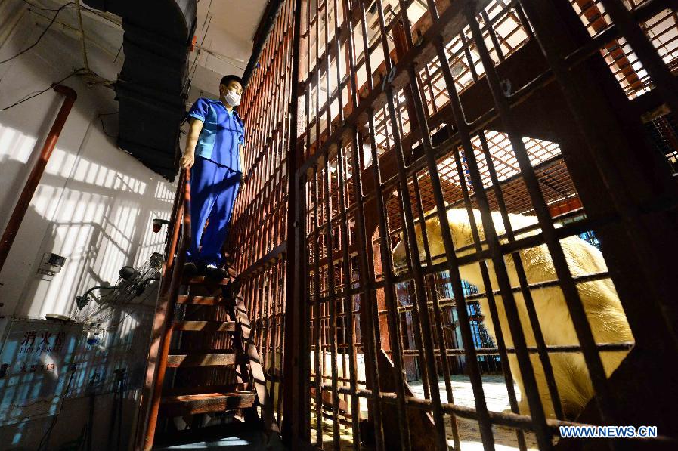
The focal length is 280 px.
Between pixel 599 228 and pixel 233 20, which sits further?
pixel 233 20

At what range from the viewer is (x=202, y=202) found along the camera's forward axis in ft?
10.6

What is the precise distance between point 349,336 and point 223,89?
3.85 m

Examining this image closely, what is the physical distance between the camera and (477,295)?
161 centimetres

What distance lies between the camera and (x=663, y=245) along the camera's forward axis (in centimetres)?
63

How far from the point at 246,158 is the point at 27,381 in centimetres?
494

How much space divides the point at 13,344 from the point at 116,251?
252cm

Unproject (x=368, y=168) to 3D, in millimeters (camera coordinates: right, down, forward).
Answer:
(228, -442, 2186)

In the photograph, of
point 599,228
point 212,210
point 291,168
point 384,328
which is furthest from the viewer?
point 384,328

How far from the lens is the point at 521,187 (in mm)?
3500

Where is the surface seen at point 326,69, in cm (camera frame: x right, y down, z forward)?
(-11, -135, 243)

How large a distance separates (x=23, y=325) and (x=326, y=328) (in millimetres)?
4819

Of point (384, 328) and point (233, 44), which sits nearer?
point (384, 328)

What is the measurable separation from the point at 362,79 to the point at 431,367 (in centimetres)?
528

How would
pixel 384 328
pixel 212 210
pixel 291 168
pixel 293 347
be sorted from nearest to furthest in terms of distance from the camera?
pixel 293 347 → pixel 291 168 → pixel 212 210 → pixel 384 328

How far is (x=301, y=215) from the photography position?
86.9 inches

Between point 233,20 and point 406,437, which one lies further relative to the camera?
point 233,20

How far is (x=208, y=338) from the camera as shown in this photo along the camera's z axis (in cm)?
390

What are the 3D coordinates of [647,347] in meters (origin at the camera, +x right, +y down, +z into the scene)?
(0.71, 0.28, 0.65)

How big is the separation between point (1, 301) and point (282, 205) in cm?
500

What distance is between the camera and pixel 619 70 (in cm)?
263

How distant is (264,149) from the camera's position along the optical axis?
413cm

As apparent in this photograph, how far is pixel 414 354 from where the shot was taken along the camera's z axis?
88.8 inches
